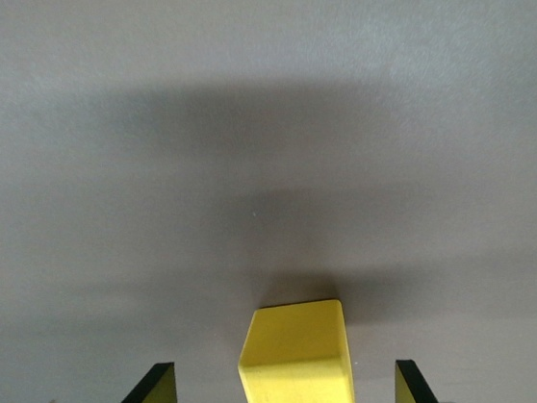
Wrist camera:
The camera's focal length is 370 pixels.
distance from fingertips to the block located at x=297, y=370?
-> 0.006 m
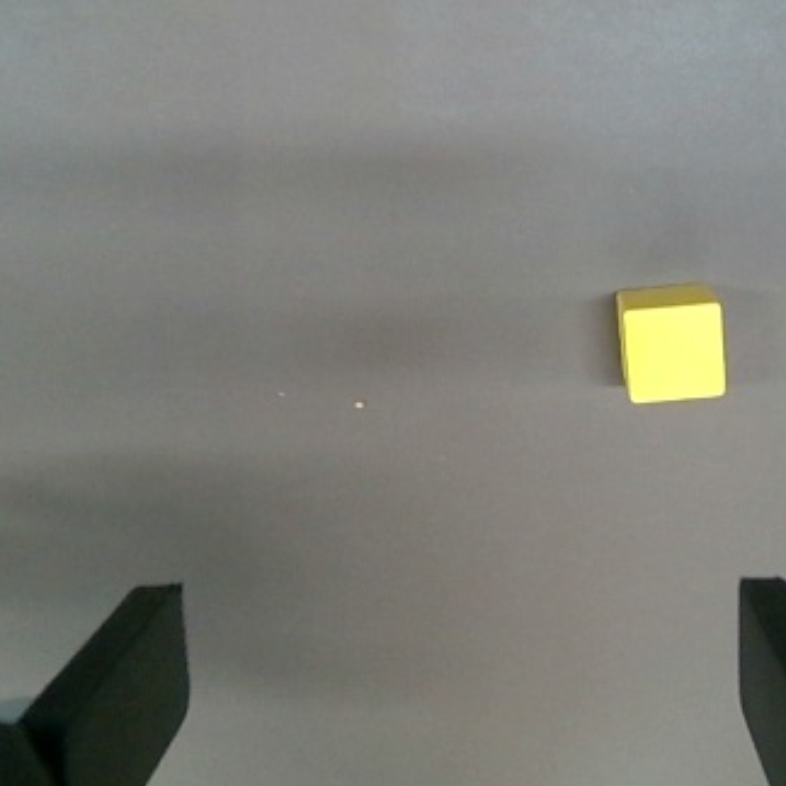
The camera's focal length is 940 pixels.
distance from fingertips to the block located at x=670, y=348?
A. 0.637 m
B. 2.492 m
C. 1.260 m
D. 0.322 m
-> D. 0.322 m
